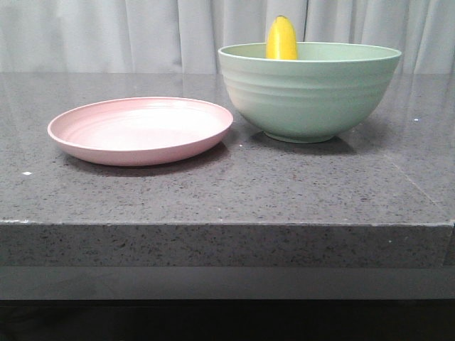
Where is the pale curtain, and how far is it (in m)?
(37, 36), 0.805 m
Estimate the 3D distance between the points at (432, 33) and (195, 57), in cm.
54.2
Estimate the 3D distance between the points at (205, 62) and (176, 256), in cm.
64.6
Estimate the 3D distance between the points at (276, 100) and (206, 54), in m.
0.528
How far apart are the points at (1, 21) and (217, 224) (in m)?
0.837
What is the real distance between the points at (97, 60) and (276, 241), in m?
0.749
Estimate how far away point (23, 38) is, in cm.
81.0
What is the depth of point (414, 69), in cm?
83.1
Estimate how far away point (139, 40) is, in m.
0.804
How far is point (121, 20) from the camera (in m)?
0.795
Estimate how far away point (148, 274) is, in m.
0.293
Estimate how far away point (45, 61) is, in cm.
82.9
